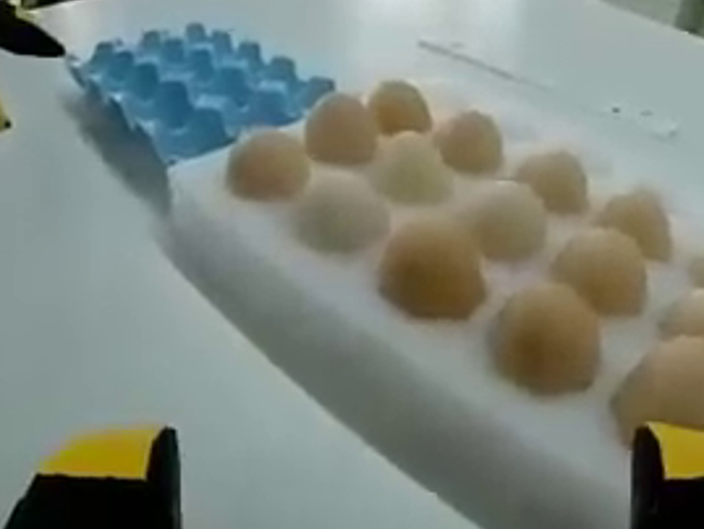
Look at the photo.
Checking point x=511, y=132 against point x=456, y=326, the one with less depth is point x=456, y=326.
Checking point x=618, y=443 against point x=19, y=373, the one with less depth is point x=618, y=443.
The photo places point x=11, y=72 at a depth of 443 millimetres.
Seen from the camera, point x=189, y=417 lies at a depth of 194 millimetres.
